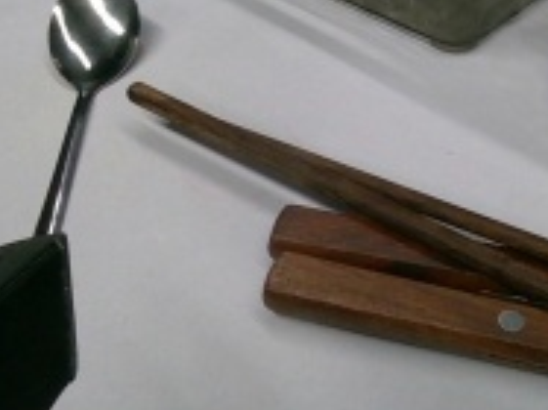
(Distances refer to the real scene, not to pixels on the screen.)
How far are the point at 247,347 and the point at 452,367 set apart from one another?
0.051 meters

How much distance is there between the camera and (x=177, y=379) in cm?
15.7

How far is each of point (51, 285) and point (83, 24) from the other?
0.190 m

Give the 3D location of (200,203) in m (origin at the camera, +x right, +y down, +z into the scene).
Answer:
(-0.022, 0.000, 0.197)

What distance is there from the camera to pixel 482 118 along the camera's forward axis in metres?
0.211

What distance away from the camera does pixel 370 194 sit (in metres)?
0.176

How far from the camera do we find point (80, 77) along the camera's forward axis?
243 millimetres

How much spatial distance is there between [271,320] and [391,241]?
3.8 cm

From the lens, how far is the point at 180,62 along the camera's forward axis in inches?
9.88

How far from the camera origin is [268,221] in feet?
0.620

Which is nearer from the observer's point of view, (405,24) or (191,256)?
(191,256)

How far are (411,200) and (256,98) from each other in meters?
0.081

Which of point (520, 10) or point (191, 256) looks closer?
point (191, 256)

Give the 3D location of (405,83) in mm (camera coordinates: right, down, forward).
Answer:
(48, -44, 228)

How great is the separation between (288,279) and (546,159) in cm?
9.4

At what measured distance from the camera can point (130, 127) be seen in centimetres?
22.7

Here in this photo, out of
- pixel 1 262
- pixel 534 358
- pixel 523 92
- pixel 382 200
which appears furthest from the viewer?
pixel 523 92

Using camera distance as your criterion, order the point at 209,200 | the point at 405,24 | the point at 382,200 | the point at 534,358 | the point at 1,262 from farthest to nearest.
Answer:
the point at 405,24 → the point at 209,200 → the point at 382,200 → the point at 534,358 → the point at 1,262

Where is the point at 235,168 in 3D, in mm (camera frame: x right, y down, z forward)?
(-12, -12, 206)

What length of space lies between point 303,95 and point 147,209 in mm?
71

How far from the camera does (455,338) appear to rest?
14.9cm

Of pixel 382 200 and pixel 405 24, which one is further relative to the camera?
pixel 405 24

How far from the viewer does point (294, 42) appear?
254mm
